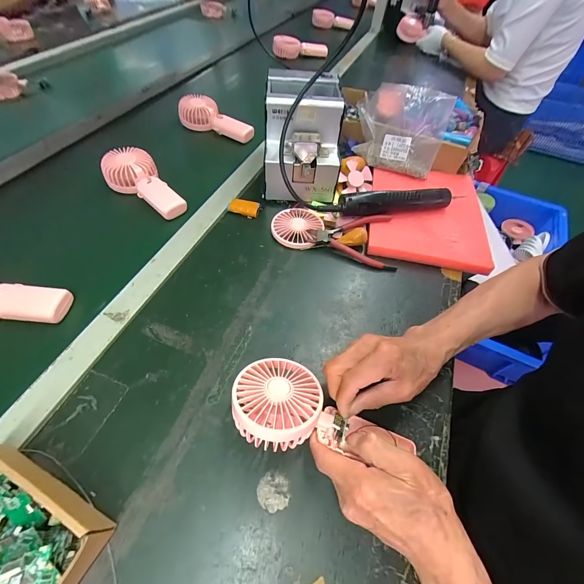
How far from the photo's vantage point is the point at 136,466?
289 millimetres

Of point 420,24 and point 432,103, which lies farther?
point 420,24

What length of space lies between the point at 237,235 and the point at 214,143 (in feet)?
1.054

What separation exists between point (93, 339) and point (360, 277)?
36.7 centimetres

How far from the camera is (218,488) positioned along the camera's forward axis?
0.282 metres

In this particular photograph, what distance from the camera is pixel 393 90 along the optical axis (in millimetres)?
568

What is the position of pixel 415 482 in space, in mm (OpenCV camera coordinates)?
(95, 147, 226)

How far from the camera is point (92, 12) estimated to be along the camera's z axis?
3.433ft

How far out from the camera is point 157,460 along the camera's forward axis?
293mm

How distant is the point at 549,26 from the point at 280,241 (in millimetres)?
977

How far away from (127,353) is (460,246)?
508mm

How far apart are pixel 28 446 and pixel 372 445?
0.330m

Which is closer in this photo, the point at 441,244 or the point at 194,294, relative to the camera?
the point at 194,294

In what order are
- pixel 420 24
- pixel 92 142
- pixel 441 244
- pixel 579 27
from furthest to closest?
pixel 420 24 → pixel 579 27 → pixel 92 142 → pixel 441 244

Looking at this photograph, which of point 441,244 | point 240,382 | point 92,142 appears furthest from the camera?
point 92,142

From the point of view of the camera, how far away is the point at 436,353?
1.012 feet

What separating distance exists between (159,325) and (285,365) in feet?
0.577

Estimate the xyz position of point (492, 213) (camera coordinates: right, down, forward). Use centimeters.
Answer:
(59.6, -23.5, 87.1)

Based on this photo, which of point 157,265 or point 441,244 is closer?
point 157,265

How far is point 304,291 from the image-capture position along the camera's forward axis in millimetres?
426

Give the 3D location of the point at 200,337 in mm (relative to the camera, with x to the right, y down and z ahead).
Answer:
(-117, 58, 373)

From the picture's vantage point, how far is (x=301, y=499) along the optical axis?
0.924ft

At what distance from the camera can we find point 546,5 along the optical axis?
0.733 meters
